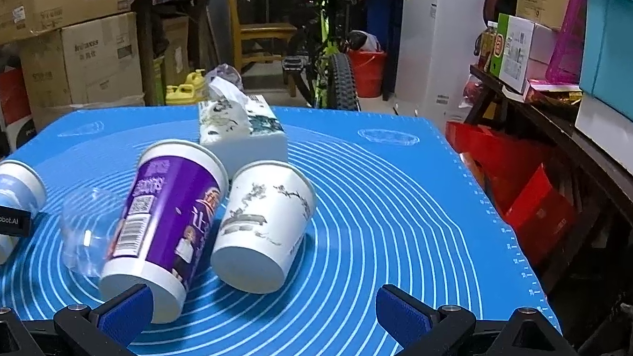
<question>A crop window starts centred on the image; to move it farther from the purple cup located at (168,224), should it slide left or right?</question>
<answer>right</answer>
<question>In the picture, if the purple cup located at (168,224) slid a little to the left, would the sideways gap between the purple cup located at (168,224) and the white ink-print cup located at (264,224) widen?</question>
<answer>yes</answer>
